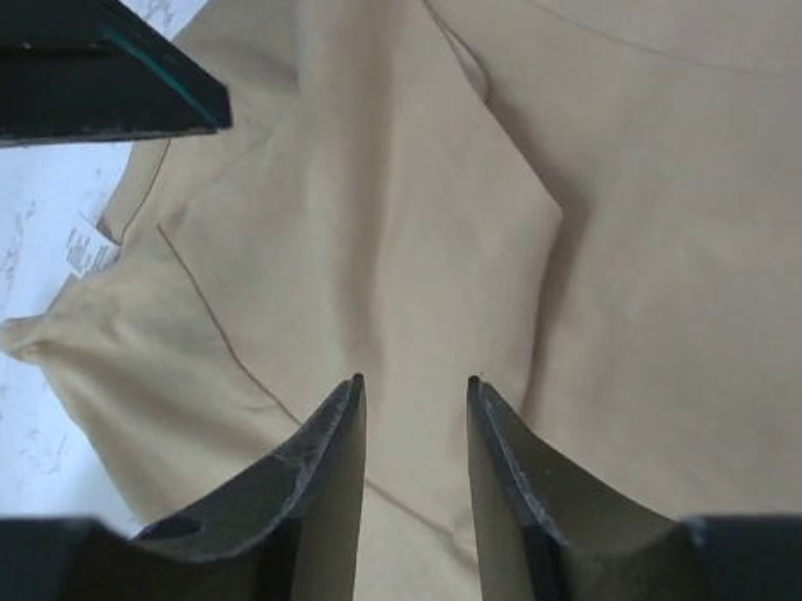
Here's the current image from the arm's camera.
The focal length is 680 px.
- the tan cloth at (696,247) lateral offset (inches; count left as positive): -3.2
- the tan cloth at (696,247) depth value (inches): 7.6
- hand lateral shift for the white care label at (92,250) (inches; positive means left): 6.5
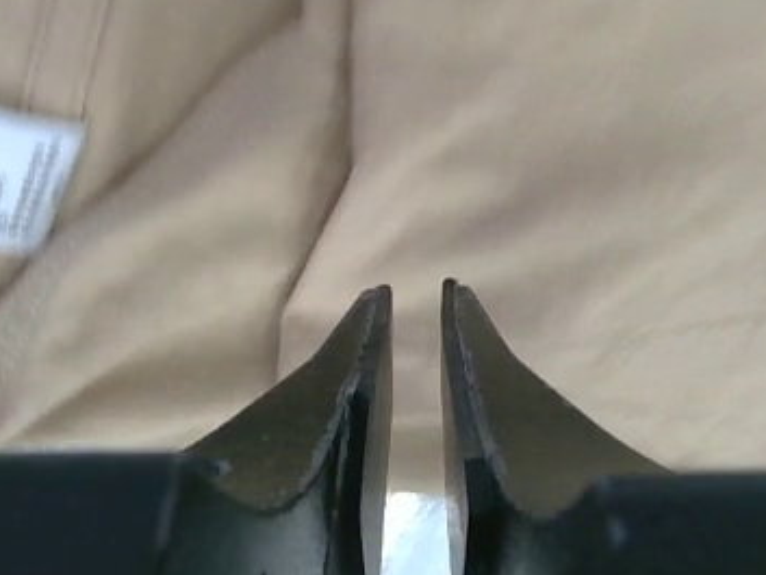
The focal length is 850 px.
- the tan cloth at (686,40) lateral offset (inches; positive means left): -2.6
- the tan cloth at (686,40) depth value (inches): 8.0
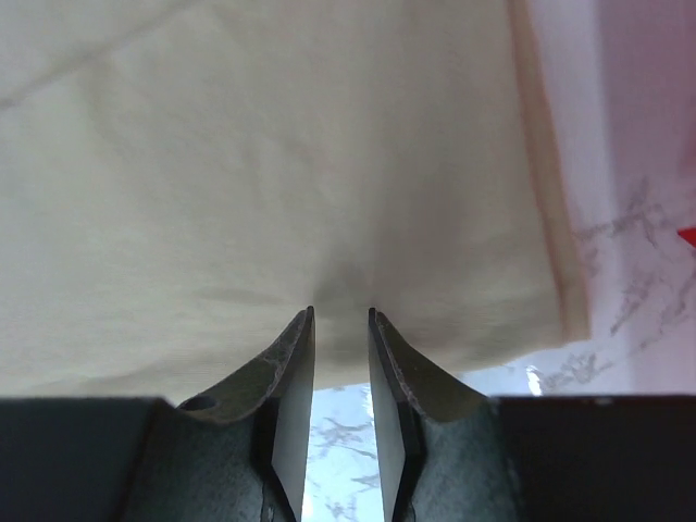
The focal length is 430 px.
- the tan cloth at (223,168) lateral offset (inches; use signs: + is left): 1.6
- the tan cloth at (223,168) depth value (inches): 5.7
